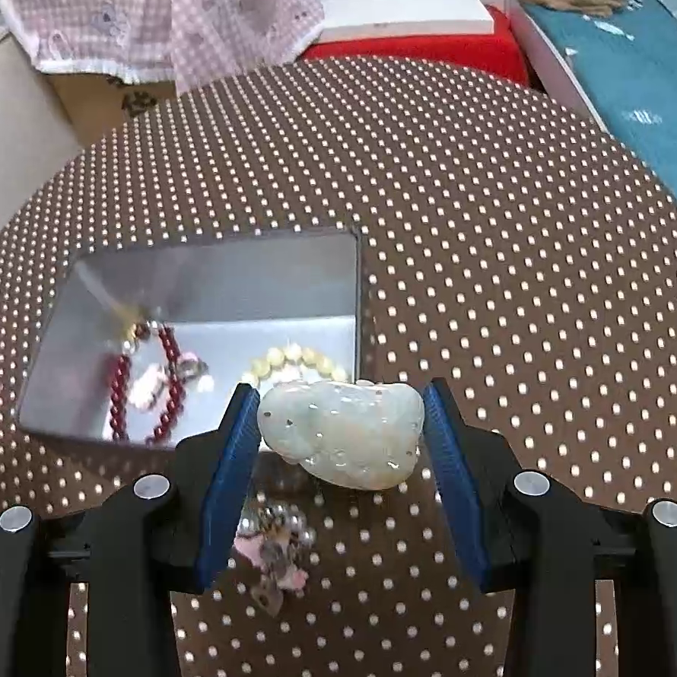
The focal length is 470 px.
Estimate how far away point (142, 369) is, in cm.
24.4
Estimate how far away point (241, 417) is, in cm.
10.2
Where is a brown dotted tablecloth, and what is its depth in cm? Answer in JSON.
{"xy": [536, 266], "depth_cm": 25.0}
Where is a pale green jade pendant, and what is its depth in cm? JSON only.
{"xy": [342, 433], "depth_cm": 11.4}
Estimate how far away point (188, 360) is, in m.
0.236
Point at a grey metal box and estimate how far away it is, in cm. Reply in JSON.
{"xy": [209, 266], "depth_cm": 21.6}
